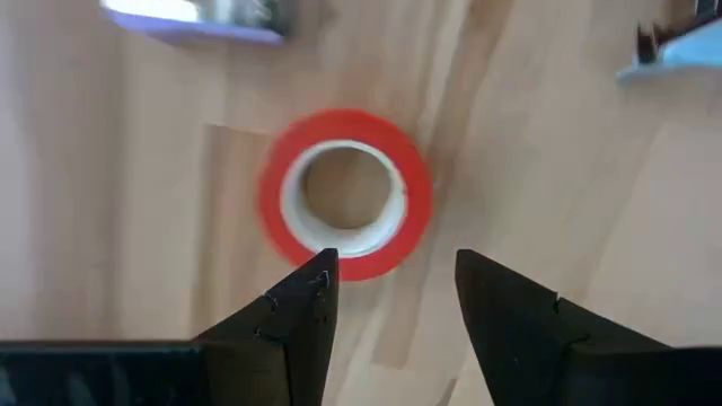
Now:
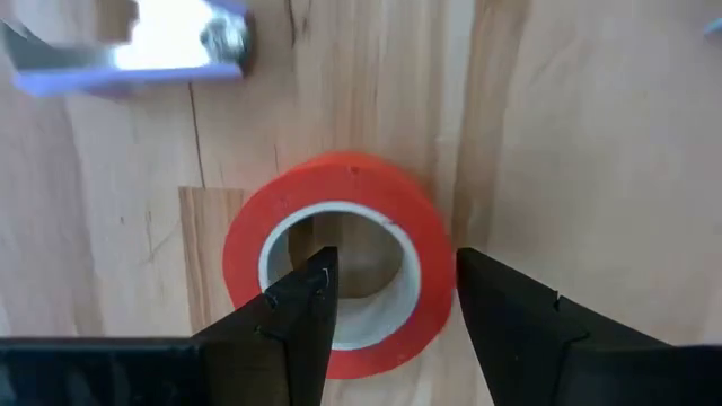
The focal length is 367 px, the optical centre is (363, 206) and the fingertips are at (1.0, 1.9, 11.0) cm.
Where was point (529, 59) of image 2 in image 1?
[496, 71]
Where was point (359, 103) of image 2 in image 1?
[366, 80]
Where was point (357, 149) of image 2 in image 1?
[364, 110]
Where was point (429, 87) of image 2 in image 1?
[421, 78]
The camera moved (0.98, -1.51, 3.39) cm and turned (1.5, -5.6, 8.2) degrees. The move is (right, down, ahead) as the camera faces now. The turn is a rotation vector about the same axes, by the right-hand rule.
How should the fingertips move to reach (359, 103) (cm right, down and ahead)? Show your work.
In image 1: (366, 80)
Lens distortion: small
Without the rotation = (366, 80) rotated by (-1.5, 5.6, -8.2) degrees = (384, 89)
Shift in x = 384 - 359 = 25 px
Pixels from centre = 384 - 363 = 21 px
Depth = (focal length · move right - pixels from centre · move ahead) / shift = (367 · 0.98 - 21 · 3.39) / 25 = (359.66 - 71.19) / 25 = 288.47 / 25 = 11.5 cm
Right of the camera = (x - centre x) · depth / focal length = (359 - 363) · 11.5 / 367 = -0.1 cm
Down from the camera = (y - centre y) · depth / focal length = (103 - 206) · 11.5 / 367 = -3.2 cm
Offset = (right, down, depth) - fingertips = (-0.1, -3.2, 11.5) - (1.0, 1.9, 11.0) = (-1.1, -5.1, 0.5) cm
Between the fingers? no
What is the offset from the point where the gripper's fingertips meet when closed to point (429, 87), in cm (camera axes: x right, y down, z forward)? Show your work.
In image 1: (421, 78)
Lens distortion: small
Without the rotation = (421, 78) rotated by (-1.5, 5.6, -8.2) degrees = (439, 77)
Shift in x = 439 - 429 = 10 px
Pixels from centre = 439 - 363 = 76 px
Depth = (focal length · move right - pixels from centre · move ahead) / shift = (367 · 0.98 - 76 · 3.39) / 10 = (359.66 - 257.64) / 10 = 102.02 / 10 = 10.2 cm
Right of the camera = (x - centre x) · depth / focal length = (429 - 363) · 10.2 / 367 = 1.8 cm
Down from the camera = (y - centre y) · depth / focal length = (87 - 206) · 10.2 / 367 = -3.3 cm
Offset = (right, down, depth) - fingertips = (1.8, -3.3, 10.2) - (1.0, 1.9, 11.0) = (0.8, -5.2, -0.8) cm
Between the fingers? no
